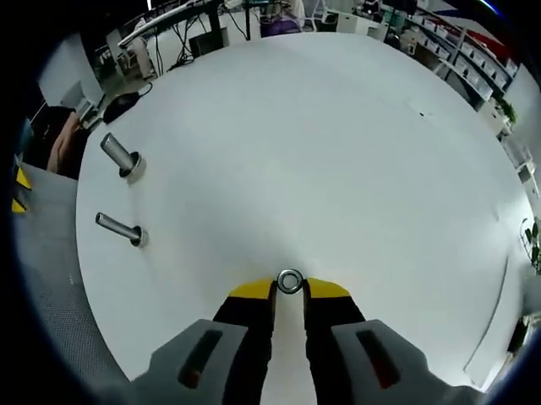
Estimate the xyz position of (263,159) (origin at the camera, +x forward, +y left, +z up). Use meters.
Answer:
(0.165, 0.017, 0.041)

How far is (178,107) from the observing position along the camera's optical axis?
210mm

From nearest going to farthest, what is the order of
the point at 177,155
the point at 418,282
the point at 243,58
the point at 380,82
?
the point at 418,282, the point at 177,155, the point at 380,82, the point at 243,58

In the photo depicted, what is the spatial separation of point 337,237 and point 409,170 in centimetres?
12.4

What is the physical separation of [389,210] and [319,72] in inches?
10.08

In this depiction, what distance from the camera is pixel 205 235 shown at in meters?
0.136

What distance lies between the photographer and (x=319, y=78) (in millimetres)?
235

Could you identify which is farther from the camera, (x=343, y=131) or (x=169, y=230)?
(x=343, y=131)

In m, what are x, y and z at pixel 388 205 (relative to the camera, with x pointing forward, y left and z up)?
(0.148, -0.101, -0.002)

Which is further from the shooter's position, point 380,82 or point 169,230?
point 380,82

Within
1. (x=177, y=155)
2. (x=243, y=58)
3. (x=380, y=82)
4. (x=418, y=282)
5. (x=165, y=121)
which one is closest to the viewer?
(x=418, y=282)

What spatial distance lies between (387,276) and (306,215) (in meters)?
0.089

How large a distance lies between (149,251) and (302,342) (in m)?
0.153

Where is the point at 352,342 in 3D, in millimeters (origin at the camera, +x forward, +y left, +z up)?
(39, -22, -43)

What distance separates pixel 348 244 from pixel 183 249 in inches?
5.40

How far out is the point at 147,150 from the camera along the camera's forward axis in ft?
0.580

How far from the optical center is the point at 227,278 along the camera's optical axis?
12.3 cm

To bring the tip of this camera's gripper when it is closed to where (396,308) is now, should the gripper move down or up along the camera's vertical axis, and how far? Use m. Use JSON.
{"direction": "down", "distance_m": 0.036}

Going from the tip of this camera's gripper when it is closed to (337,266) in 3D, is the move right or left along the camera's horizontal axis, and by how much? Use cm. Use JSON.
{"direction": "right", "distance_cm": 3.2}

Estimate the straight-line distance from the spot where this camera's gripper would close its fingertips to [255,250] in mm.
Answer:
37

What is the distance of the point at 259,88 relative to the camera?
22.0cm

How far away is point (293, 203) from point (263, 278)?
0.065m

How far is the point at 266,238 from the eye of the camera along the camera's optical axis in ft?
0.447

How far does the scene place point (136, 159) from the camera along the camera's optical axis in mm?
151

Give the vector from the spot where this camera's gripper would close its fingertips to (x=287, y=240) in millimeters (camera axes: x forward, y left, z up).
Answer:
(8, 7, 27)

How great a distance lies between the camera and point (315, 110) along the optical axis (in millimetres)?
197
